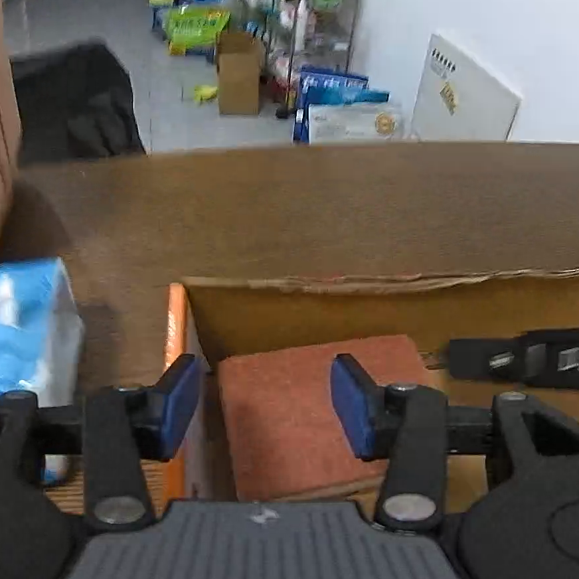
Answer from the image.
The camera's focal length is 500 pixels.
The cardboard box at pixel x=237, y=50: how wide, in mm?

Just about 171 mm.

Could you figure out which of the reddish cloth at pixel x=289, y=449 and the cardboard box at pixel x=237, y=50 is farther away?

The more distant is the cardboard box.

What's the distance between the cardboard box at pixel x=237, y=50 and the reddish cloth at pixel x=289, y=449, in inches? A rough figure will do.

Estimated: 77 in.

